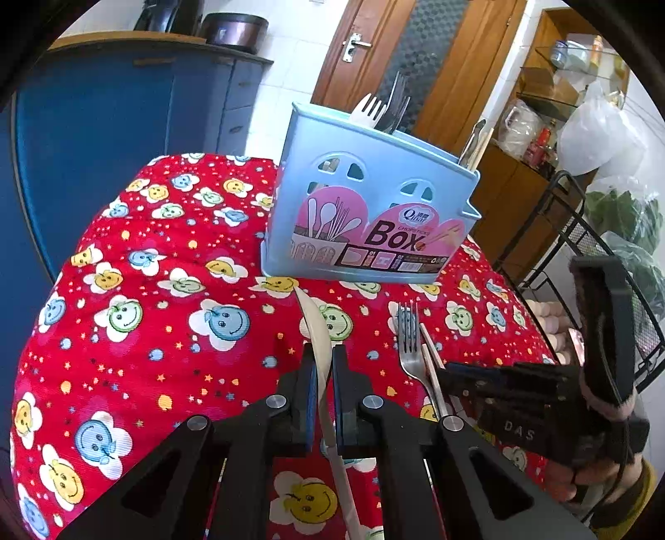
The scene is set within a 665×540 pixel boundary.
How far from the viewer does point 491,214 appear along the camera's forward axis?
0.909m

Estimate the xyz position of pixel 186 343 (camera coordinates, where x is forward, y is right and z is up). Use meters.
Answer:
(0.140, -0.087, -0.037)

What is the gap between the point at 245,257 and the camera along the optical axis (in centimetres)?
22.9

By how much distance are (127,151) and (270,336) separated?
1.963 ft

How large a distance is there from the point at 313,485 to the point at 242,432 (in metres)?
0.083

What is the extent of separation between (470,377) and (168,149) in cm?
84.7

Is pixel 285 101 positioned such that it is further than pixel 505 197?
Yes

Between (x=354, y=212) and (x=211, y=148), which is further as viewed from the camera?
(x=211, y=148)

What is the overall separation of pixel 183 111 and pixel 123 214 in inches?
23.07

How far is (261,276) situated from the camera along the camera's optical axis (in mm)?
220

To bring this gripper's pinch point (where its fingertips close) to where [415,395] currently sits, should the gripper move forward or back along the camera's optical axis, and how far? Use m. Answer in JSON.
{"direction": "forward", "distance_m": 0.037}

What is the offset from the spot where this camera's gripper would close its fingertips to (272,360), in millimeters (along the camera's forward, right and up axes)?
(29, -35, -15)

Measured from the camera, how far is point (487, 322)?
0.254 metres

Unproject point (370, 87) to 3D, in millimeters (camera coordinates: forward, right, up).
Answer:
(990, 212, 983)

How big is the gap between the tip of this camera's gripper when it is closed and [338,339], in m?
0.051

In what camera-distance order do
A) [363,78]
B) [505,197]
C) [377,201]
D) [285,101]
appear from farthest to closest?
[285,101], [363,78], [505,197], [377,201]

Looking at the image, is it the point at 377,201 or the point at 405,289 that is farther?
the point at 405,289

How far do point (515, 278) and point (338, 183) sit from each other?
857 millimetres

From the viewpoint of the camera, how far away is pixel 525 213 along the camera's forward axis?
725 millimetres

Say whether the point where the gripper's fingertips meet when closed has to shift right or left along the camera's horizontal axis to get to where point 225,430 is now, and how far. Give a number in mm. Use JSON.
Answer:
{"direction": "left", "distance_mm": 32}

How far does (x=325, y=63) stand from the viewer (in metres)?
0.912

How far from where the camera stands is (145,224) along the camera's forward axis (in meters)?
0.206

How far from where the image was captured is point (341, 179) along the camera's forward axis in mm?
158

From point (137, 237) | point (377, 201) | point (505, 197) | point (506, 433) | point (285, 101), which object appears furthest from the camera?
point (285, 101)

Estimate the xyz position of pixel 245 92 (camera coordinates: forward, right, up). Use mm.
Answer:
(894, -379, 883)

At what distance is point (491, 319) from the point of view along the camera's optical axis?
261mm

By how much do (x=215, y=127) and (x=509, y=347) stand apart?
43.63 inches
